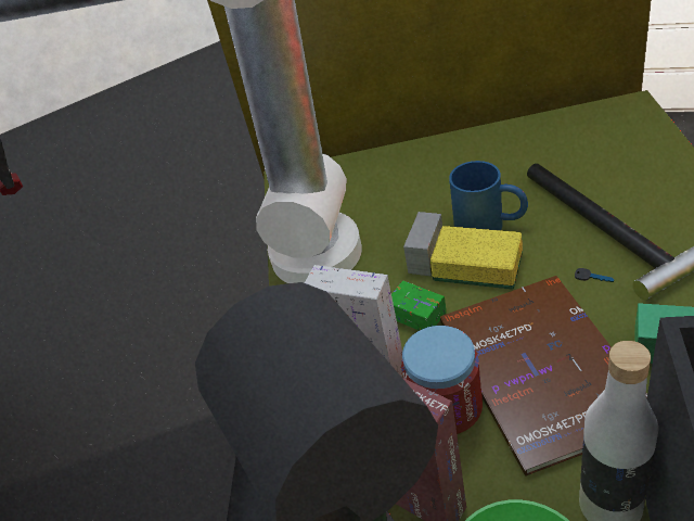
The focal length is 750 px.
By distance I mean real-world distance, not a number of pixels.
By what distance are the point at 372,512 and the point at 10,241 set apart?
2.186 meters

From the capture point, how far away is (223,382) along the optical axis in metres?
0.432

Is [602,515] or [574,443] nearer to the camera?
[602,515]

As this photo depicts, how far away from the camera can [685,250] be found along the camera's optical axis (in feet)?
3.133

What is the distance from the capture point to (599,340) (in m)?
0.862

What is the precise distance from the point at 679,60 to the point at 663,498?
1.762m

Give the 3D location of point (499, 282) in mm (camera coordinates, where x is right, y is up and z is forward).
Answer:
(196, -29, 957)

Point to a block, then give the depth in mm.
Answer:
(422, 242), 977 mm

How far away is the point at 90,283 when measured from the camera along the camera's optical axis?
2119 millimetres

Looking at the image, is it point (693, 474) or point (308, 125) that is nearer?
point (693, 474)

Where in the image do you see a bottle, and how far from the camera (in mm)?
(619, 440), 614 mm

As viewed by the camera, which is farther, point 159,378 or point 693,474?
point 159,378

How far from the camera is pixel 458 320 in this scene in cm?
92.1

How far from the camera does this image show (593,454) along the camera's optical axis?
2.114ft

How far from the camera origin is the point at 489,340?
0.890 m

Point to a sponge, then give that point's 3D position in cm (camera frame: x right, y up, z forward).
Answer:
[477, 257], at (16.8, 0.4, 95.7)

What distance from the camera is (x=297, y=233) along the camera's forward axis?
971 millimetres

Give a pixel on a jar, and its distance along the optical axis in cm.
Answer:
(446, 370), 76.0 cm

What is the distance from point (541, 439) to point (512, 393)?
0.213ft

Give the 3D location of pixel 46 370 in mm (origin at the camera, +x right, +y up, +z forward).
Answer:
(-766, -280, 1902)

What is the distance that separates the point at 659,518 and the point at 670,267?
0.342 m
